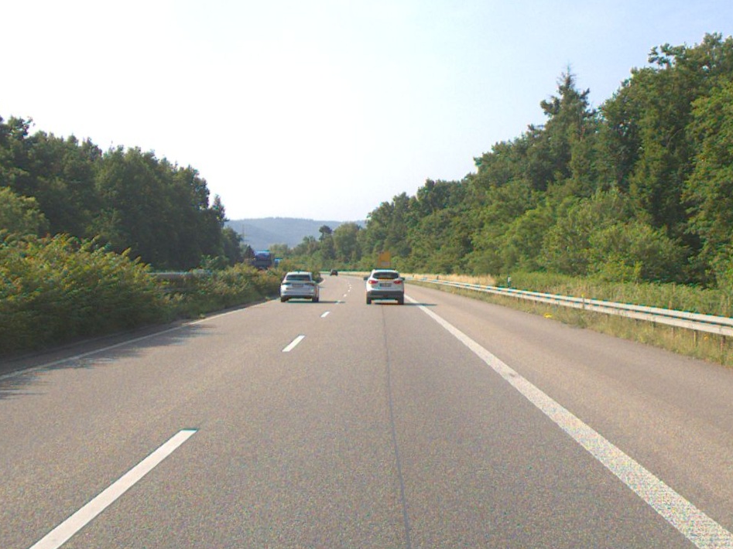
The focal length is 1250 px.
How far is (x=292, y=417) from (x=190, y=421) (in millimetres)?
1139

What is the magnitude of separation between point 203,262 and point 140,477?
4411 centimetres

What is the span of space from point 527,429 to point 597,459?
1.95 m

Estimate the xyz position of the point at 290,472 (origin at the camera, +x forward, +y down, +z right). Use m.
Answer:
(9.74, 1.46, -0.58)

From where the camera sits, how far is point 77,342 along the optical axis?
26.1m

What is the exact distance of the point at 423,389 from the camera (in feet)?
53.7

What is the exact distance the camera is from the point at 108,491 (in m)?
8.76

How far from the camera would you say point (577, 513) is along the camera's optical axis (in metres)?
8.00

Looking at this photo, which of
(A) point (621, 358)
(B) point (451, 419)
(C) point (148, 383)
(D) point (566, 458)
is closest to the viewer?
(D) point (566, 458)

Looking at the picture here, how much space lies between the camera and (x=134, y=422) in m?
12.8

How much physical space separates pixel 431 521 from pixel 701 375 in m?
11.9

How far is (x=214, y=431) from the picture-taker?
12.1 m

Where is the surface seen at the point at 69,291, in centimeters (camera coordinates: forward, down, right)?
(2550, 34, -600)

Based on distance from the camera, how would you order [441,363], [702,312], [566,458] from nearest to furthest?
[566,458] < [441,363] < [702,312]

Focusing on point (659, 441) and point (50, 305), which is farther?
point (50, 305)

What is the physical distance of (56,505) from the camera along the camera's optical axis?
8.21 m

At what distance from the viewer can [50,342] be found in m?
24.3

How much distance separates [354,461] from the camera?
33.4 feet

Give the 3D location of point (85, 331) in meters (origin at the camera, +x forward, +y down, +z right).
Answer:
(27.06, 1.16, -6.00)

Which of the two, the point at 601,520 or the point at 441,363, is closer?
the point at 601,520

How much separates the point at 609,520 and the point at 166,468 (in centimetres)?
368

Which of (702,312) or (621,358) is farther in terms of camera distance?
(702,312)

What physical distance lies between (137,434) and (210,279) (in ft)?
134
